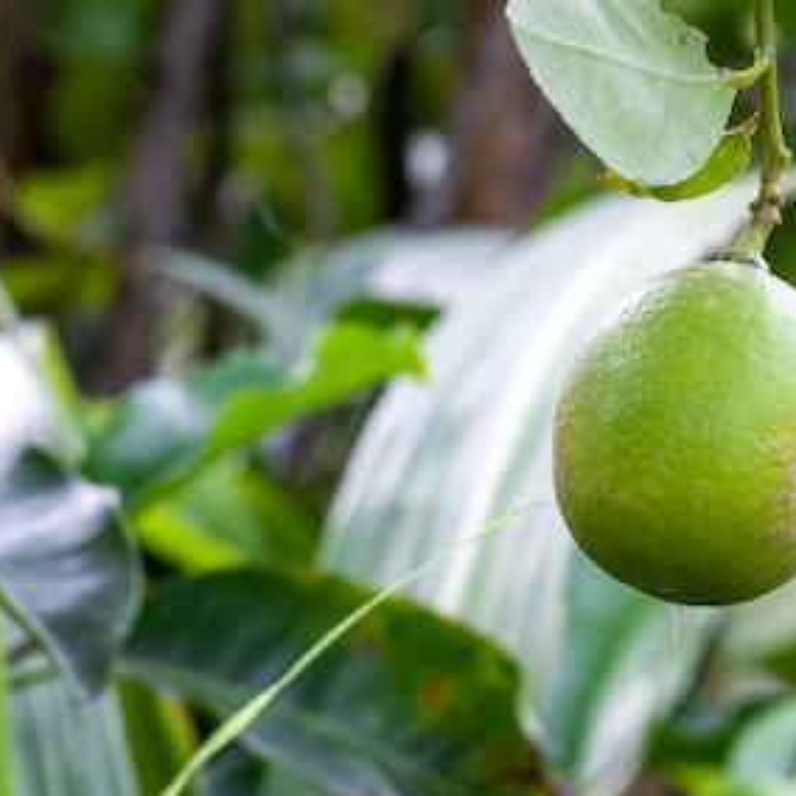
Input: Distance from camera: which is greater, the green lemon seen at (707, 435) or the green leaf seen at (360, 699)?
Output: green leaf
Input: The green lemon seen at (707, 435) is how far from the green leaf seen at (360, 699)? (Unit: centimetres) Number only.
Output: 21.1
